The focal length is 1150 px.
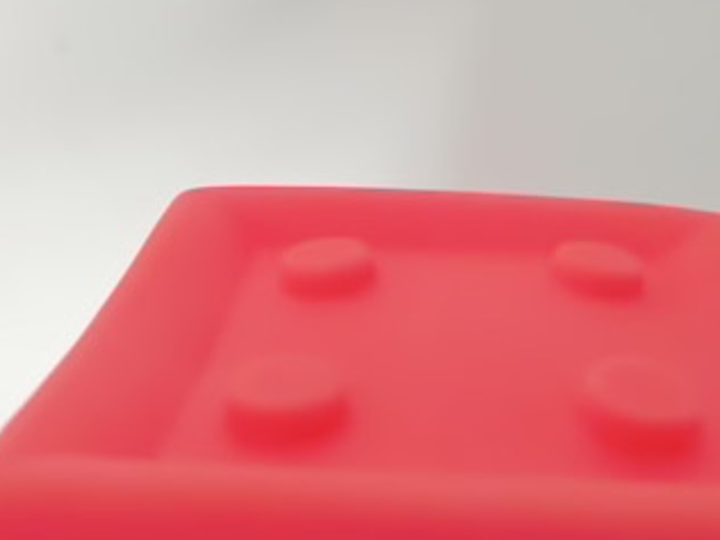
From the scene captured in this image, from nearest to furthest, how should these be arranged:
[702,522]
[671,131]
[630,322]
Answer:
1. [702,522]
2. [630,322]
3. [671,131]

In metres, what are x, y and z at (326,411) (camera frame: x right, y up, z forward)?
(-0.002, -0.009, 0.072)

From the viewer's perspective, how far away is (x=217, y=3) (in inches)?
6.44

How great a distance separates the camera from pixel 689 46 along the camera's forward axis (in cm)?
16.0

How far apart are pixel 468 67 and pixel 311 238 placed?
0.239 ft

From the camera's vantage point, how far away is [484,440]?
0.071 m

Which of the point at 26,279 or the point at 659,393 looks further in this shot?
the point at 26,279

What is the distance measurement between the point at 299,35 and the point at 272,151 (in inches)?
0.70

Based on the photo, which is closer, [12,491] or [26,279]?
[12,491]

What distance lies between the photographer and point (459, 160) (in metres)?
0.169

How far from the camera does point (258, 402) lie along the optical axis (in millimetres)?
71

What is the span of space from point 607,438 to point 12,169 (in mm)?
126

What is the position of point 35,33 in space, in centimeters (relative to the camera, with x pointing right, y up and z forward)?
(-4.6, 3.4, 16.7)

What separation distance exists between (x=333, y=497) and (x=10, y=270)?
0.414ft

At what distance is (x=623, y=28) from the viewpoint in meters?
0.160

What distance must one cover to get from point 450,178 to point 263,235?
7.5 cm

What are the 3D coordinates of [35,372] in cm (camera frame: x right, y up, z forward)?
(-5.0, -1.6, 18.8)

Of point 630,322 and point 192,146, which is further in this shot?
point 192,146

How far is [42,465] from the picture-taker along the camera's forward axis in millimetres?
69

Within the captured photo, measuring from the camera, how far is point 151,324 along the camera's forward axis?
3.27 inches

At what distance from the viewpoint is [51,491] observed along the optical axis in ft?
0.224

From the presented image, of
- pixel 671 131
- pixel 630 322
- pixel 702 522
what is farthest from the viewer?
pixel 671 131
